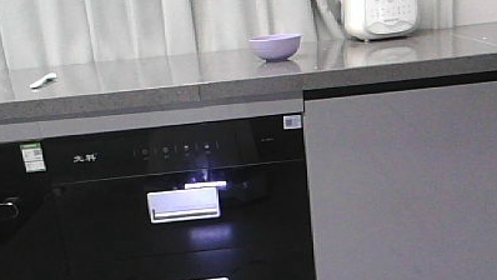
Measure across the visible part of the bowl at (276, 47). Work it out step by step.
True size: about 11.7 cm
Edge pixels: (251, 47), (297, 47)
Size in pixels = 297 - 251 = 46 px
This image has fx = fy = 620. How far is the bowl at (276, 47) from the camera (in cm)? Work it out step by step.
Distance = focal length * true size / size in pixels = 620 * 11.7 / 46 = 157.7 cm
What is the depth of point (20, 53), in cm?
198.1
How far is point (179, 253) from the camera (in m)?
1.475
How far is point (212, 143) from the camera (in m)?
1.385
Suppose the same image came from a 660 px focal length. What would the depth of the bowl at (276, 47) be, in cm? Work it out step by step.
Distance = focal length * true size / size in pixels = 660 * 11.7 / 46 = 167.9 cm
